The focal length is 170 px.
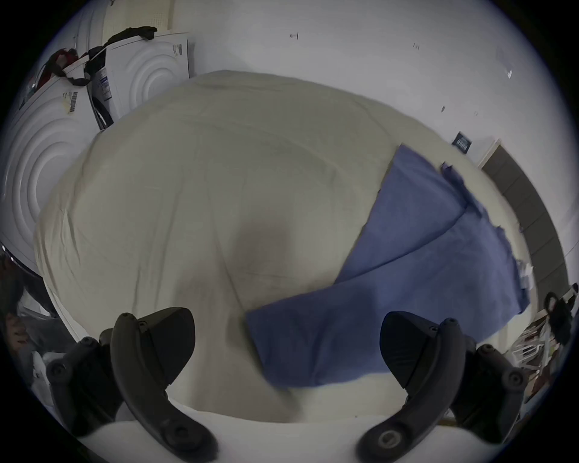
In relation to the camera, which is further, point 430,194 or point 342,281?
point 430,194

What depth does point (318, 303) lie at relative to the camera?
0.12 meters

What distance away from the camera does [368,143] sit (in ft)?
0.92

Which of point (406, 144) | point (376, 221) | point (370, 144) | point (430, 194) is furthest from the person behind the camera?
point (406, 144)

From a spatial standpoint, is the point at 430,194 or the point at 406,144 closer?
the point at 430,194

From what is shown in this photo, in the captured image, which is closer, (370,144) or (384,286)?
(384,286)

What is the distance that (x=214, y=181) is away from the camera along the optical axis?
0.18 meters

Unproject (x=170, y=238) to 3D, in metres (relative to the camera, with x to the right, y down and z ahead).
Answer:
(-0.113, 0.006, 0.136)

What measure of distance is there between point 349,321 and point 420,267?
0.11m

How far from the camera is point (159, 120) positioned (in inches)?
10.02

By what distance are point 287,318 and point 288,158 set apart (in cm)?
18.9

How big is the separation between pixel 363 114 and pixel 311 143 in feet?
1.05

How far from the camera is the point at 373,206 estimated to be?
18.9 cm

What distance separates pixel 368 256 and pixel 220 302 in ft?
0.45

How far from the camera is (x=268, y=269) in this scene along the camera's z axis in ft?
0.44

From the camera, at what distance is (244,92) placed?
36.5cm

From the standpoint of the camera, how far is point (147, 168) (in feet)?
0.58

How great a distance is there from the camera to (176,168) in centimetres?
18.2

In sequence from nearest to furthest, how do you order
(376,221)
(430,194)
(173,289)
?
(173,289) → (376,221) → (430,194)

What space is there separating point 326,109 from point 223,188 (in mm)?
356

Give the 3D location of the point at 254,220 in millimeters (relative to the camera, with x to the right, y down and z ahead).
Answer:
(-33, -11, 157)

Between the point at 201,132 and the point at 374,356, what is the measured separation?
1.202 feet

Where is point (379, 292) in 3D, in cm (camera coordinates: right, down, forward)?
(8.0, 5.4, 13.3)
